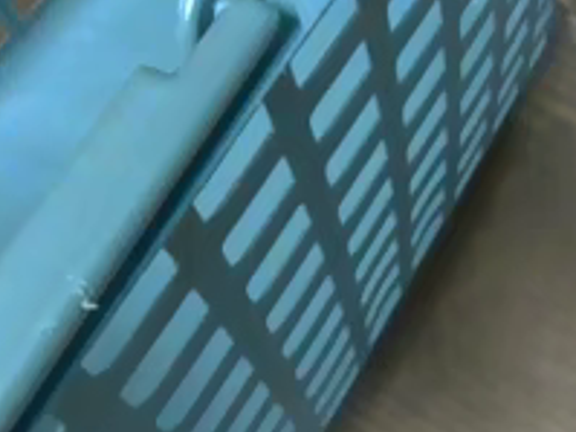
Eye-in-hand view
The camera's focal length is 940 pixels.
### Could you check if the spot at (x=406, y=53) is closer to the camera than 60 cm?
Yes.

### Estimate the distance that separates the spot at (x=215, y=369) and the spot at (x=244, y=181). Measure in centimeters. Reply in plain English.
About 5.4 cm.

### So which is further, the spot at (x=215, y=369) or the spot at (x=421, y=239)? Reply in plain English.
The spot at (x=421, y=239), by depth.

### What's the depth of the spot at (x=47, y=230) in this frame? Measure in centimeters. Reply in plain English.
15.2 cm or so.

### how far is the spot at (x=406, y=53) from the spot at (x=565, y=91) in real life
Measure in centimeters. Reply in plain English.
Somewhere around 22.9 cm.

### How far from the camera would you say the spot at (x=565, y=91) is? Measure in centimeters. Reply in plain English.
The depth is 45.8 cm.

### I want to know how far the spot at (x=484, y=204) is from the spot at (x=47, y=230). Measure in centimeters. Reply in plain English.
It's about 31.5 cm.

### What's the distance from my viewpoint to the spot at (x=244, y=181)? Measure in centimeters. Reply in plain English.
Close to 20.4 cm.

